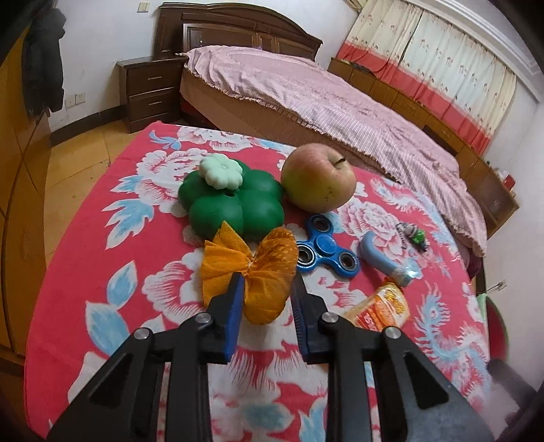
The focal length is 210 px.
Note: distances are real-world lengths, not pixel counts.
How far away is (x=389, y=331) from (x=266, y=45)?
7.497 ft

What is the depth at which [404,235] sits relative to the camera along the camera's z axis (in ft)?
0.803

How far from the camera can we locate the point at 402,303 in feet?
0.478

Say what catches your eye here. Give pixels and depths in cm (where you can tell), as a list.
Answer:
- dark green clover-shaped plastic toy [234,204]: 15.9 cm
- red-and-yellow apple [318,176]: 17.1 cm
- orange-and-clear plastic snack packet [380,306]
- red floral-print tablecloth [136,238]: 14.5 cm
- blue three-armed fidget spinner [323,248]: 17.6 cm
- orange crinkled bow-shaped paper scrap [217,268]: 12.2 cm

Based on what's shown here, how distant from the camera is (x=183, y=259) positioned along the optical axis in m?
0.146

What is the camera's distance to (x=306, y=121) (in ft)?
2.326

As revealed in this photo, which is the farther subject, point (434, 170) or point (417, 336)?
point (434, 170)

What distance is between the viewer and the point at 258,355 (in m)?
0.118

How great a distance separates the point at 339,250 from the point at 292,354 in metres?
0.100

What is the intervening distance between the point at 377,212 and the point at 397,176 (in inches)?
18.44

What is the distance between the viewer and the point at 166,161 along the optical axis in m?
0.213

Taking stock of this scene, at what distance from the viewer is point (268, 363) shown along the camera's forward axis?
116mm

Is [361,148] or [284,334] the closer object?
[284,334]

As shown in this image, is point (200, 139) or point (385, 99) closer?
point (200, 139)

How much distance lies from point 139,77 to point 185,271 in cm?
140.9

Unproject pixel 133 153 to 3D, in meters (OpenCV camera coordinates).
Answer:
(-0.168, -0.088, 0.208)

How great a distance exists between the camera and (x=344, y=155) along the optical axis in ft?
2.202

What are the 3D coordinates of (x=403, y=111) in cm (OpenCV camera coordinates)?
(180.7, -152.8, 207.5)
